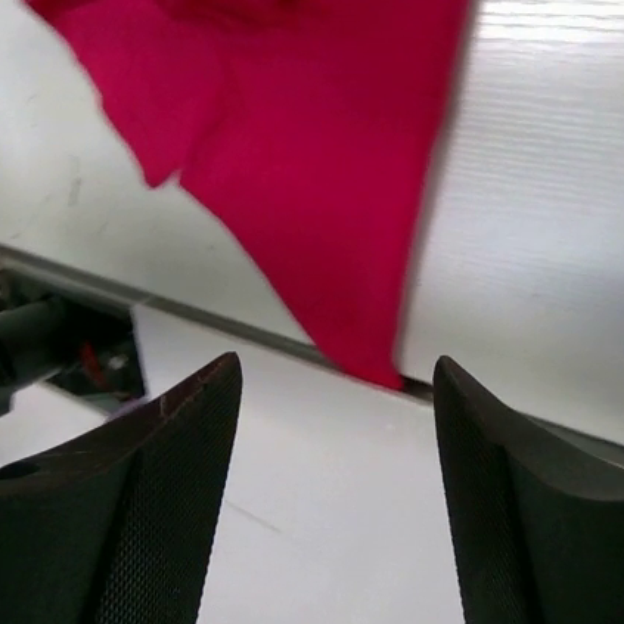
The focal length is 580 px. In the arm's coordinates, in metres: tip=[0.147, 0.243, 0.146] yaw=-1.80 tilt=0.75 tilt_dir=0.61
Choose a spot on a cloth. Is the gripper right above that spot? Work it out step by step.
Cloth: pixel (278, 73)
Where the gripper would land: (525, 239)
Gap right in the image ~ -0.133 m
Gap up in the image ~ 0.067 m
Image right, in the arm's axes = (cos(yaw), sin(yaw)) = (cos(-1.80), sin(-1.80)) = (-0.227, -0.974)
Image up, in the arm's axes = (-sin(yaw), cos(yaw)) = (0.974, -0.227)
Move = gap right * image right + gap up * image up = -0.133 * (-0.227, -0.974) + 0.067 * (0.974, -0.227) = (0.095, 0.114) m
Target = tip + move = (0.147, 0.243) + (0.095, 0.114) = (0.242, 0.357) m
Distance to move = sqrt(0.095**2 + 0.114**2) = 0.148 m
Lined up (within 0.02 m)? 0.148 >= 0.02, so no
